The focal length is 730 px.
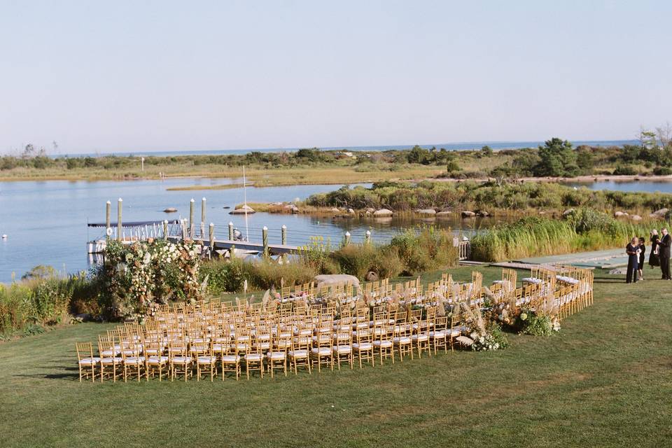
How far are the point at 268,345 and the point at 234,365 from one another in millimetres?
871

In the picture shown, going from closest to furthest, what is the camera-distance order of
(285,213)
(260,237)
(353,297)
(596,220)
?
(353,297), (596,220), (260,237), (285,213)

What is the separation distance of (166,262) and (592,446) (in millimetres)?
12159

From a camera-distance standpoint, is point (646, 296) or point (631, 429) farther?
point (646, 296)

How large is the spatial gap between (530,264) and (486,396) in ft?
47.5

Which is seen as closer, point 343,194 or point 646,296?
point 646,296

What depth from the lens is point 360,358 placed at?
13125mm

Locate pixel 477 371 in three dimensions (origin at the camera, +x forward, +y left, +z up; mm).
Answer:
(12562, -2426, -2521)

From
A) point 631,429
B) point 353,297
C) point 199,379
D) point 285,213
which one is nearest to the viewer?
point 631,429

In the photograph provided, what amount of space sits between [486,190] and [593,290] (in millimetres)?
45825

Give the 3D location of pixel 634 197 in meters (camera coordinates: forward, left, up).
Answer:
(55.47, -22.56, 1.98)

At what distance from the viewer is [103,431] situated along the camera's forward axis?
9992 mm

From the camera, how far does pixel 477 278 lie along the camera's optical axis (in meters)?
17.1

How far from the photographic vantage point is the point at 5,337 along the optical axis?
17.7 metres

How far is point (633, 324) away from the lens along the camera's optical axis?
50.4 ft

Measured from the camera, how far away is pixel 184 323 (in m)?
13.3

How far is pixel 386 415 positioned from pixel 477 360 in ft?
11.2

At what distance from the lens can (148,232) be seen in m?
53.8

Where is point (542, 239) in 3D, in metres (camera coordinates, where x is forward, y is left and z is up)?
(28.00, -7.86, -0.60)

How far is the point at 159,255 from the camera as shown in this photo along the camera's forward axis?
18.3 metres

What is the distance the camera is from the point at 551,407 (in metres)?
10.3

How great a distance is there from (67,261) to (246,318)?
30.7 m

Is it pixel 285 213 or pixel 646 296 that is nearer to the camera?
pixel 646 296
